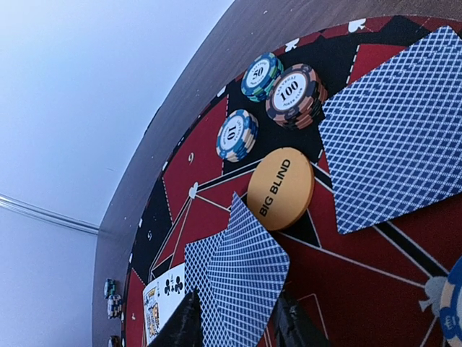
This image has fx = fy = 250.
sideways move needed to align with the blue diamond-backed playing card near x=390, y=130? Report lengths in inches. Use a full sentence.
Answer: The left-right offset of the blue diamond-backed playing card near x=390, y=130 with respect to the end effector is 2.6 inches to the right.
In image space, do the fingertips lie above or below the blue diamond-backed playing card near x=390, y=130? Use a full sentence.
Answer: The fingertips appear below the blue diamond-backed playing card near x=390, y=130 in the photo.
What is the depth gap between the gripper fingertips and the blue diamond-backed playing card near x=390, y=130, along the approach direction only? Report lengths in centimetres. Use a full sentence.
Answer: For the fingertips to be even with the blue diamond-backed playing card near x=390, y=130, the arm must advance 2.9 centimetres.
